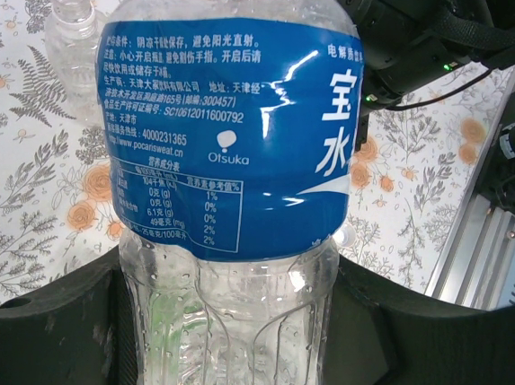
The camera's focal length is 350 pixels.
The camera sees the blue label at (x=230, y=114) at a depth of 63 millimetres.
The range from the camera to the blue-labelled bottle at (x=230, y=78) is 62 millimetres.
The blue-labelled bottle at (x=230, y=78) and the blue label at (x=230, y=114) are 6 millimetres apart.
To fit around the blue label at (x=230, y=114), the fingers should spread 54 millimetres.
